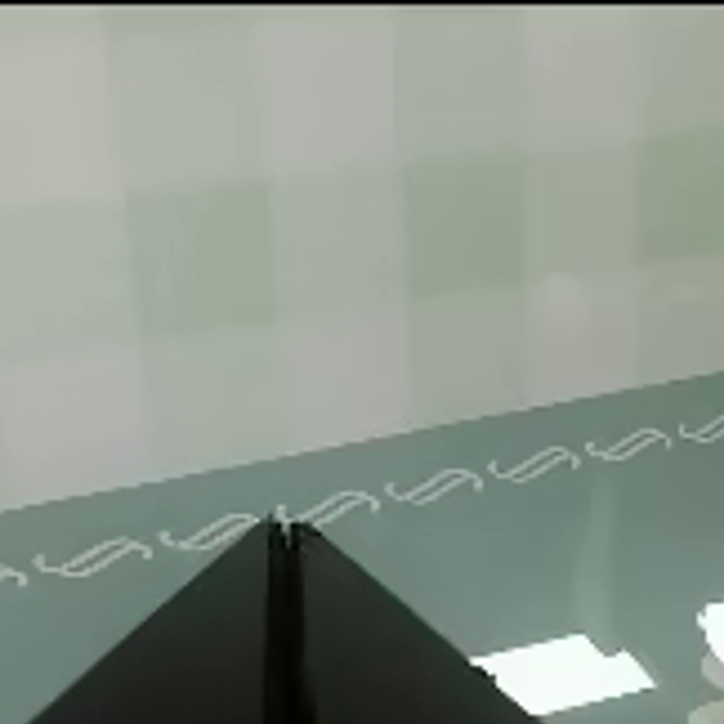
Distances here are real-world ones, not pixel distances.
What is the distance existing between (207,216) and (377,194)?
5.0 centimetres

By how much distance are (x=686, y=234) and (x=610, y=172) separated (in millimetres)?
36

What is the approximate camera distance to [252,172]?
290 millimetres

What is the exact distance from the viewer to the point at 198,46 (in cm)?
27.8

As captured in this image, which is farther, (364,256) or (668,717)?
(668,717)

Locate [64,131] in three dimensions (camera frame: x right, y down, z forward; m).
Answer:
(-0.075, -0.058, 0.270)

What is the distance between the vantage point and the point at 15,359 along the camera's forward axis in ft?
0.906

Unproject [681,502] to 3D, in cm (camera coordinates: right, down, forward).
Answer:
(10.8, 4.8, 36.8)

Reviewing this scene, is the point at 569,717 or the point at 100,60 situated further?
the point at 569,717

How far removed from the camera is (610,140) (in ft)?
1.083

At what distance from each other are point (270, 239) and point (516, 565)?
0.135 meters

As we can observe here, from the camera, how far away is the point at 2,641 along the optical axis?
0.947 feet

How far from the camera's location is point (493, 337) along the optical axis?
0.329 metres

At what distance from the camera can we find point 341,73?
0.965 feet

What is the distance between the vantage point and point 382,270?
311 millimetres

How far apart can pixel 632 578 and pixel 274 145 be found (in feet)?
0.627

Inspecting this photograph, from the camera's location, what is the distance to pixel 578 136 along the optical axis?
0.326m

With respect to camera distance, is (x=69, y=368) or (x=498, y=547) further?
(x=498, y=547)

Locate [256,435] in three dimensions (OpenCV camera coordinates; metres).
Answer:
(-0.030, 0.021, 0.306)

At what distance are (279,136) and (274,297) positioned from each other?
4.4 cm

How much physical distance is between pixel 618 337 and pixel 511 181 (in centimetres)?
6.4
